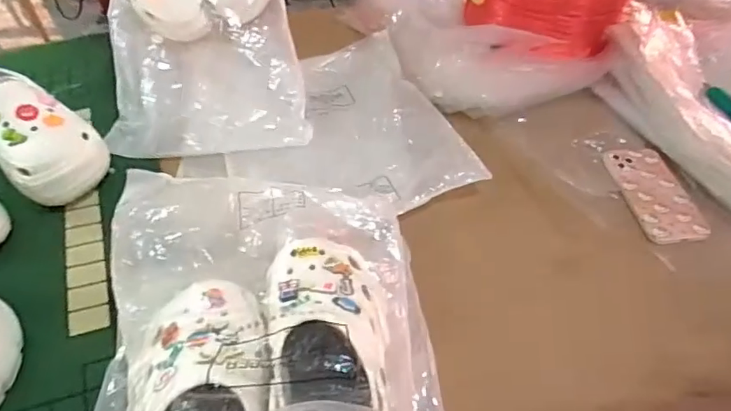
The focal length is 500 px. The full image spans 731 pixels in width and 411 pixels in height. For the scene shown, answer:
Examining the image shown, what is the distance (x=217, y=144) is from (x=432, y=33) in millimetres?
365

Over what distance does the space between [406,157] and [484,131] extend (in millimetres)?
124

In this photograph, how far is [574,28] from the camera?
32.50 inches

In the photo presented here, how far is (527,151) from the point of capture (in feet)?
2.26

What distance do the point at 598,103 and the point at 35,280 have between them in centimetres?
78.1

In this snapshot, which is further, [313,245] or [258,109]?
[258,109]

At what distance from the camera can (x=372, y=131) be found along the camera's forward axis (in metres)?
0.73

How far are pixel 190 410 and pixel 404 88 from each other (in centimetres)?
53.4

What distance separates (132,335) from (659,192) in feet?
2.07

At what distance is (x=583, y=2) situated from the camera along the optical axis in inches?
31.80

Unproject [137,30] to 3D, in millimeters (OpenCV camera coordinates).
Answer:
(-333, -259, 749)

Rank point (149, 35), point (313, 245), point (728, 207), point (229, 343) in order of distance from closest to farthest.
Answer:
point (229, 343) → point (313, 245) → point (728, 207) → point (149, 35)

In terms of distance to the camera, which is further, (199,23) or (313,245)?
(199,23)

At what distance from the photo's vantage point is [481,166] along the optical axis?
2.108ft

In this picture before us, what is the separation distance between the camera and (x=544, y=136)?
2.331 feet

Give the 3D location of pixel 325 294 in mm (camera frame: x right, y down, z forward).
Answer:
(-37, 84, 479)

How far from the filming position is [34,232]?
2.049 feet

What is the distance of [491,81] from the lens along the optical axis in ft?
2.37

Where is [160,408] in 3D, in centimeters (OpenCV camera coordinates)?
(-15.8, 15.7, 40.3)

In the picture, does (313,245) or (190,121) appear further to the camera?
(190,121)

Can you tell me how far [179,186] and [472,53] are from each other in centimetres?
45.2

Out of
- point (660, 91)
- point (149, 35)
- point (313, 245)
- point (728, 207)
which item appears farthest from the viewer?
point (149, 35)

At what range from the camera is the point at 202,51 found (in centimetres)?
77.3
